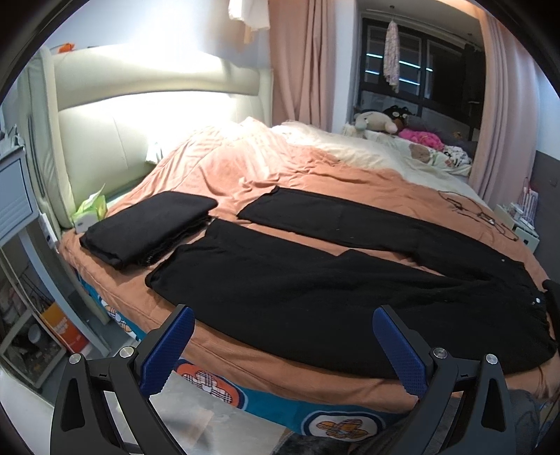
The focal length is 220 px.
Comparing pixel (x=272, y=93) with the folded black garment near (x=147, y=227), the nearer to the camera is the folded black garment near (x=147, y=227).
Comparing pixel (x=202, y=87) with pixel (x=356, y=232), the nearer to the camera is pixel (x=356, y=232).
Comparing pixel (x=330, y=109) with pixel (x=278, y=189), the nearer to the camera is pixel (x=278, y=189).
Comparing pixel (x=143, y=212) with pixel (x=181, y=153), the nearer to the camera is pixel (x=143, y=212).
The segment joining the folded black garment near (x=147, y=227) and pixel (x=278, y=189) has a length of 417 mm.
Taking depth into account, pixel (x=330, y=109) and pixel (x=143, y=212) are 1567 mm apart.
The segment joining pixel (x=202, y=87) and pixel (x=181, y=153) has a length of 533 mm.
